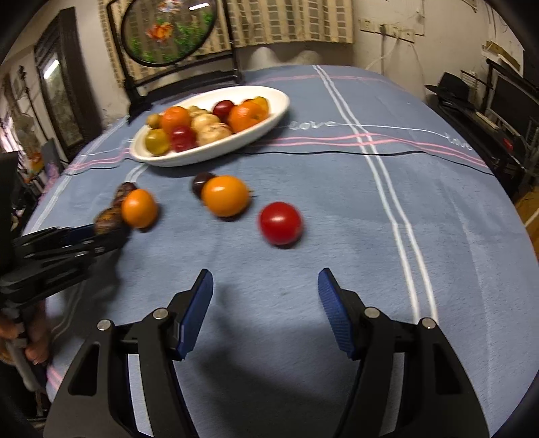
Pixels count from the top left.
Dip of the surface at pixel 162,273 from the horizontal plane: 0°
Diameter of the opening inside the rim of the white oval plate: 9.5 in
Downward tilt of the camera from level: 51°
